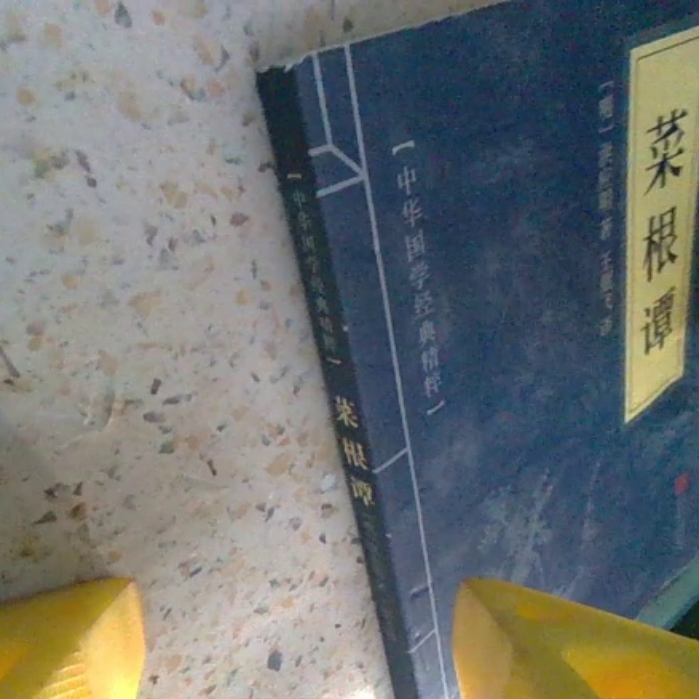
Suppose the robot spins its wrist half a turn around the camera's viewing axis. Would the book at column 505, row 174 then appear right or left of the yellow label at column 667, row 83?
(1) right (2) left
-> 1
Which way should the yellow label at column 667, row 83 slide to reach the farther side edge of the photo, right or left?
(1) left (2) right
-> 1
